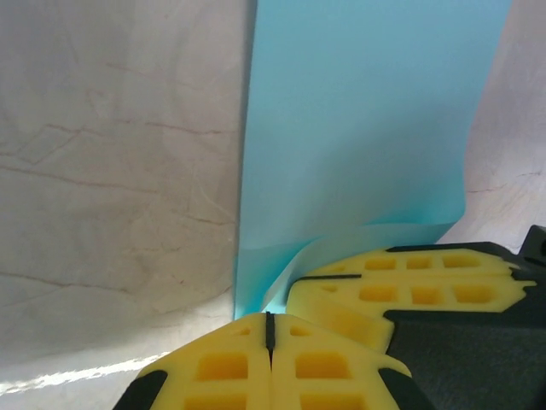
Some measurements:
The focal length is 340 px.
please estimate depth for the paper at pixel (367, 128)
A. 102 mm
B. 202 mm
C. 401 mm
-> A
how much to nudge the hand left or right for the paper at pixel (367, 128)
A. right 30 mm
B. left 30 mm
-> A
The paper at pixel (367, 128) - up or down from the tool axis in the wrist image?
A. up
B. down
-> A
